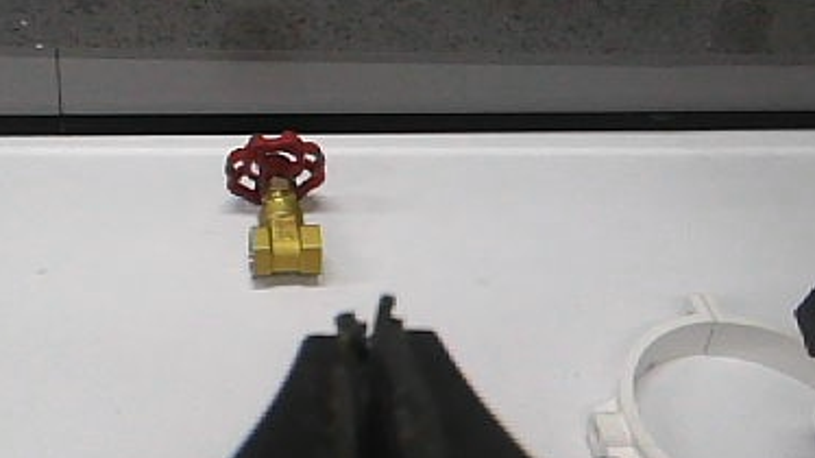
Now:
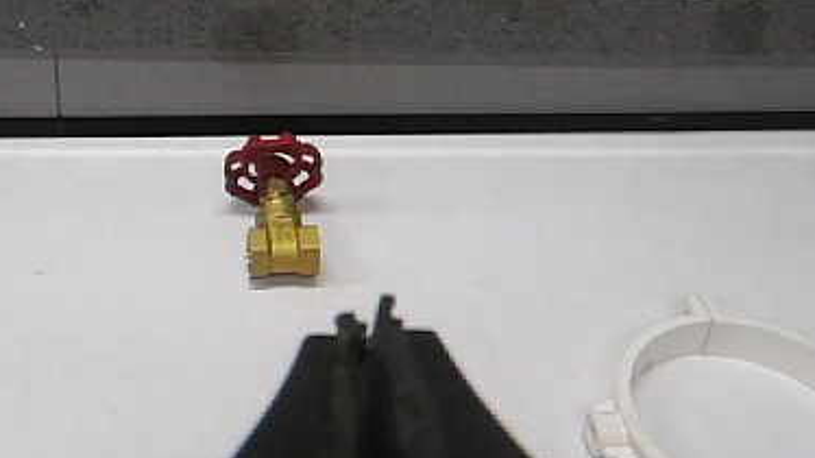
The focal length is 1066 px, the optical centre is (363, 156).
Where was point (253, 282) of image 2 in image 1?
[255, 281]
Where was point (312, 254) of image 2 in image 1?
[314, 253]
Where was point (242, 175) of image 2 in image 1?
[244, 174]
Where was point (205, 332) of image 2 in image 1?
[207, 331]
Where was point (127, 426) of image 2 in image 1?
[129, 425]
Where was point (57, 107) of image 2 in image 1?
[59, 106]
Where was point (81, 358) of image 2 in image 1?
[83, 357]
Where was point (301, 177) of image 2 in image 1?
[303, 176]
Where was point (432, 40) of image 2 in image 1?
[434, 39]
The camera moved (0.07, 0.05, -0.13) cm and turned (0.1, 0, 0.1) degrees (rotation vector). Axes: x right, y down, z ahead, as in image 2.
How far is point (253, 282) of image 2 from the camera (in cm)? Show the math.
Match in image 1: (255, 281)
Lens distortion: small
Corrected for the turn = (255, 281) rotated by (-0.1, 0, -0.1) degrees = (255, 283)
Shift in x = 255 − 253 = 2 px, too small to triangulate
Estimated depth ≈ 51.8 cm
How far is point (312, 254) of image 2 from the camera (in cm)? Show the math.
Match in image 1: (314, 253)
Lens distortion: small
Corrected for the turn = (314, 253) rotated by (-0.1, 0, -0.1) degrees = (314, 255)
Shift in x = 314 − 312 = 2 px, too small to triangulate
Estimated depth ≈ 51.2 cm
